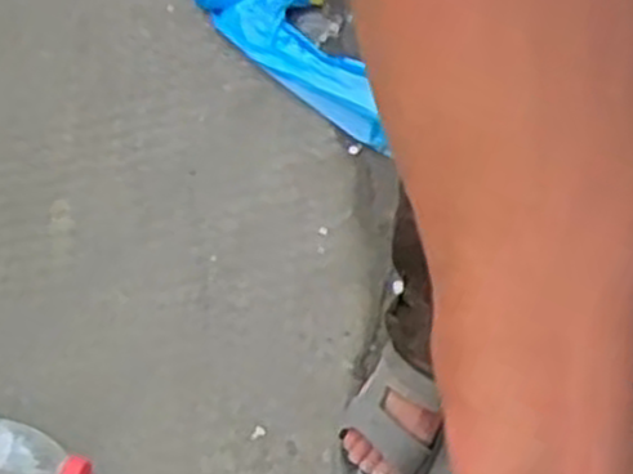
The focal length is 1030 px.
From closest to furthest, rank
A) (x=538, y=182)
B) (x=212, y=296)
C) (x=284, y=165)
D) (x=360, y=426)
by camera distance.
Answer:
1. (x=538, y=182)
2. (x=360, y=426)
3. (x=212, y=296)
4. (x=284, y=165)

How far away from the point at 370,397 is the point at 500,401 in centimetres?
74.7

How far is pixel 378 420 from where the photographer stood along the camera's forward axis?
103.4 cm

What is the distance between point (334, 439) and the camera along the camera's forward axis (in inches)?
42.32

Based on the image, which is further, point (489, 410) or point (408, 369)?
point (408, 369)

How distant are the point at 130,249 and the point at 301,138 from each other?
25.4 cm

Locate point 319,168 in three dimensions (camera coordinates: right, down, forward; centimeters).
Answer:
(0.4, -8.5, 127.9)

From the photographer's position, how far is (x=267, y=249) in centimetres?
119.6

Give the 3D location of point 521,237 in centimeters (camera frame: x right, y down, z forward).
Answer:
(6.1, 0.0, 30.3)

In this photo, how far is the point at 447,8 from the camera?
30.4cm

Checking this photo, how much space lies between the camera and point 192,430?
109.4cm

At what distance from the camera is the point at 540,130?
0.30 metres

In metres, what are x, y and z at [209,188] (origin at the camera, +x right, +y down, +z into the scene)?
(-0.128, -0.059, 1.278)

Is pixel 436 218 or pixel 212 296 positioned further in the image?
pixel 212 296

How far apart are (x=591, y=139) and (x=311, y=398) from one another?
0.83 m

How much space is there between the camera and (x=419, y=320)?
100.3 centimetres

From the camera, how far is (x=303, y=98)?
133.2 cm

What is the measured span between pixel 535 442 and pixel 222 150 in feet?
3.39

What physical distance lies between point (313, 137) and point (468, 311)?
3.284 ft

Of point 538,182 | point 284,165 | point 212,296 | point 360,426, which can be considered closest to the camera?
point 538,182

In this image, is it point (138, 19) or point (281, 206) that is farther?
point (138, 19)

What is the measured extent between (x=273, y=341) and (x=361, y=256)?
144 mm

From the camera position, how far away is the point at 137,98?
4.551ft
